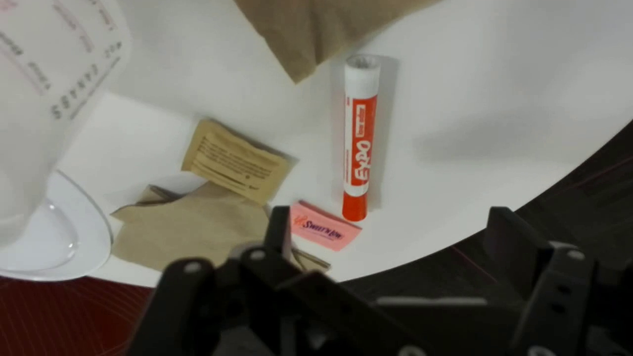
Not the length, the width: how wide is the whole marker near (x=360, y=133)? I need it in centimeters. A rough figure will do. around 2 cm
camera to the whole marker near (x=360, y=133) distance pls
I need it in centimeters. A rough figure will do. around 21 cm
